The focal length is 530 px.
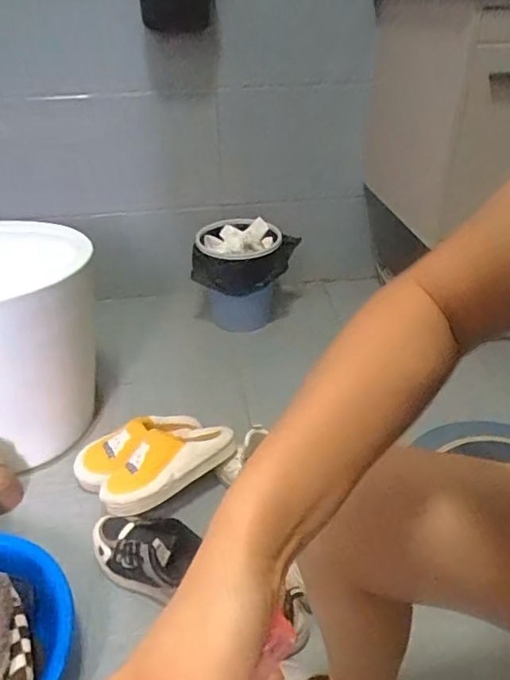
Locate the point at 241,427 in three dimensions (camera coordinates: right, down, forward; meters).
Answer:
(-0.040, 0.265, 1.596)

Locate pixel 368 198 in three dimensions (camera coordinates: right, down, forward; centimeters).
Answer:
(29.2, -36.1, 135.5)

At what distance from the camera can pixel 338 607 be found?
0.445m

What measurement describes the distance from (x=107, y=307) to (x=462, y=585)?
1.218 m

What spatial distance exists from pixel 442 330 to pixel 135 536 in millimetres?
665

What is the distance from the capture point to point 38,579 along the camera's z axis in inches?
30.42

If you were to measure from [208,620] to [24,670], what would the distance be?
0.550m

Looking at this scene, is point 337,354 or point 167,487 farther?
point 167,487

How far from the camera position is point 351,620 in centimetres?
45.3

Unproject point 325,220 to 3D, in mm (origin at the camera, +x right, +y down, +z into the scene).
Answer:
(188, -319, 1414)

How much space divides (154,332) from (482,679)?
1146 millimetres

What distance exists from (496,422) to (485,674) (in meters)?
0.504

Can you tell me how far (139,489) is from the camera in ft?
2.873

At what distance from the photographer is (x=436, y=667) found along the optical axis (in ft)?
2.294

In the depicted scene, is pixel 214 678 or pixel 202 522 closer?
pixel 214 678

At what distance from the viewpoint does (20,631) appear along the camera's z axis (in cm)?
66.3

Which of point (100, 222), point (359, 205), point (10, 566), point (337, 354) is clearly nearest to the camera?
point (337, 354)

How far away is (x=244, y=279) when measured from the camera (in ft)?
4.231

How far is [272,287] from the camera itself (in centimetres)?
136.5

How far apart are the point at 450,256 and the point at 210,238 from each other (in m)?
1.032

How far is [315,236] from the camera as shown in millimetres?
1393

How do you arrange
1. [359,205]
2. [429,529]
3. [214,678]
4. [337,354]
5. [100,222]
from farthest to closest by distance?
[359,205] → [100,222] → [429,529] → [337,354] → [214,678]

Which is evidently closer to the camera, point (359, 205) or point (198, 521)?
point (198, 521)
